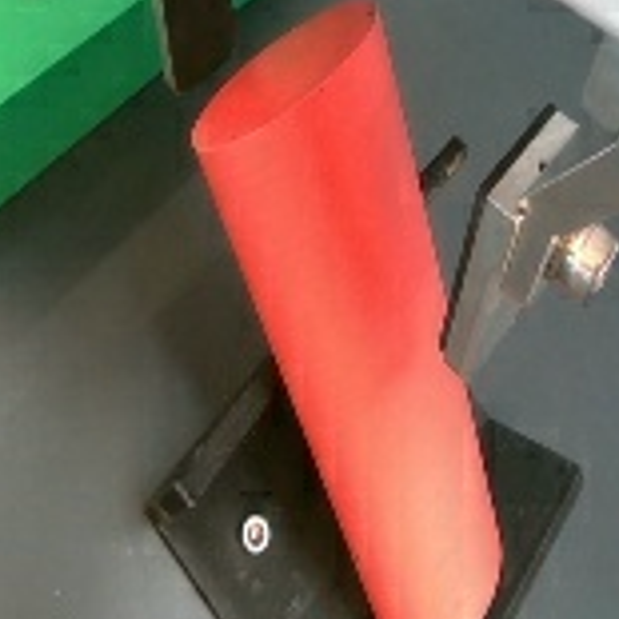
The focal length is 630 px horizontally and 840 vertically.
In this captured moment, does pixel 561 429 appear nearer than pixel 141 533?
No

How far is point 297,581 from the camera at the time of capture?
0.220 m

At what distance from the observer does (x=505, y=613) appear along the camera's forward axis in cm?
21.1

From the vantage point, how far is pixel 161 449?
220mm

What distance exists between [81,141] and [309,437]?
12.9 centimetres

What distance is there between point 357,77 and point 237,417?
0.075 meters

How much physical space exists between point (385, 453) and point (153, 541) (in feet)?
0.302

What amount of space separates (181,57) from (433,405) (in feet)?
0.309

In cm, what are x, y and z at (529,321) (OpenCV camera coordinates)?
(10.1, 0.4, 28.8)

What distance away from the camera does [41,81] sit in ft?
0.607

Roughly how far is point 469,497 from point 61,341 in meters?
0.142

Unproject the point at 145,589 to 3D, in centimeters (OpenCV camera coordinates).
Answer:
(-5.5, 7.1, 20.9)

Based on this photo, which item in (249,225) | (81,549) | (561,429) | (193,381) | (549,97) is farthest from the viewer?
(549,97)

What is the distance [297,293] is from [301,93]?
34mm

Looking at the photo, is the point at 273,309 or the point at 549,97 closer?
the point at 273,309

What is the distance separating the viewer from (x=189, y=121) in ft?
0.821

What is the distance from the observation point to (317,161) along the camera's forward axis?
131 mm

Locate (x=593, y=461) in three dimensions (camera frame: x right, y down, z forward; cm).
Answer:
(12.8, 5.2, 28.5)

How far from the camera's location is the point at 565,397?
28.7cm

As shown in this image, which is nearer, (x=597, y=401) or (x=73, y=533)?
(x=73, y=533)

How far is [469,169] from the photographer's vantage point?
29.5 centimetres

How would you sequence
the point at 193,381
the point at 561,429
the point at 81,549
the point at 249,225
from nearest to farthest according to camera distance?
the point at 249,225, the point at 81,549, the point at 193,381, the point at 561,429

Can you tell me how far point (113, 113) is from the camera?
239mm
